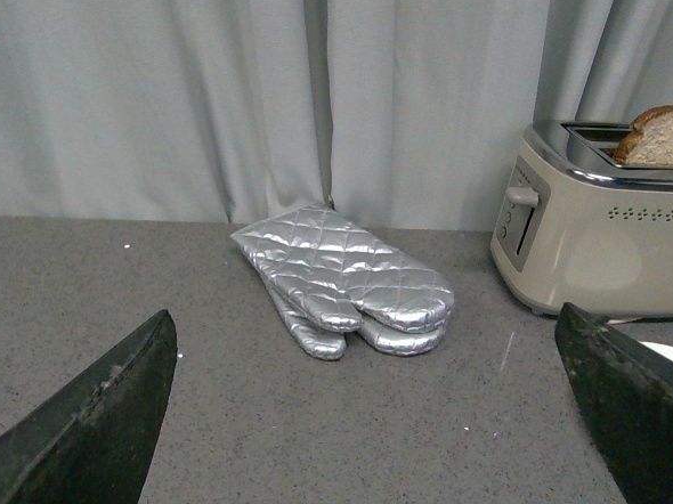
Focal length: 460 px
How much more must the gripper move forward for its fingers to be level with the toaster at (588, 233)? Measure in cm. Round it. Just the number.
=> 31
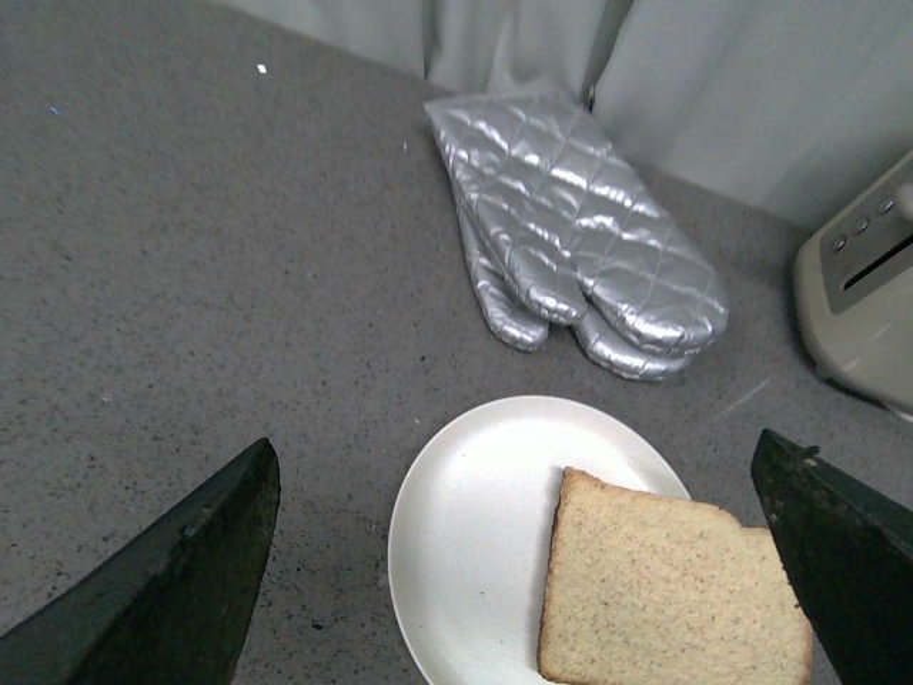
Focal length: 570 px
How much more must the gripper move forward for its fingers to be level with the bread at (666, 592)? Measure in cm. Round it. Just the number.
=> 12
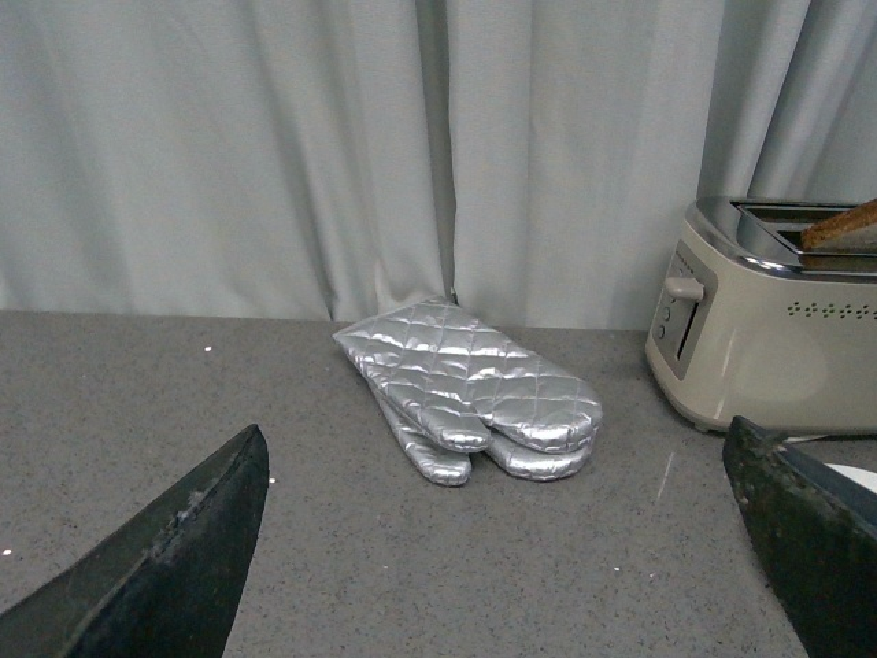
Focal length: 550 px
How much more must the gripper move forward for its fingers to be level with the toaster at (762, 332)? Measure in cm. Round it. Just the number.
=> 31
